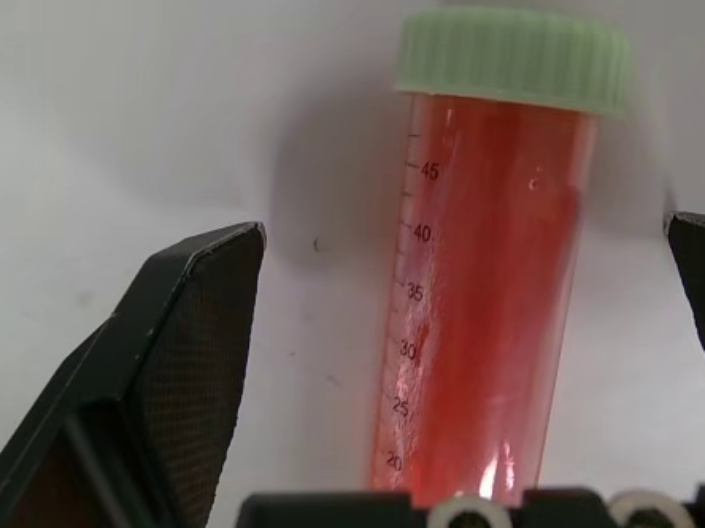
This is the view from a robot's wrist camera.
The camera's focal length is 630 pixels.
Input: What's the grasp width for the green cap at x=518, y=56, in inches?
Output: I'd estimate 0.5 in.
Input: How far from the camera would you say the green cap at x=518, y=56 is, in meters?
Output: 0.090 m or so.
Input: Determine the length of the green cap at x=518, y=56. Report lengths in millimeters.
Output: Best guess, 36 mm.
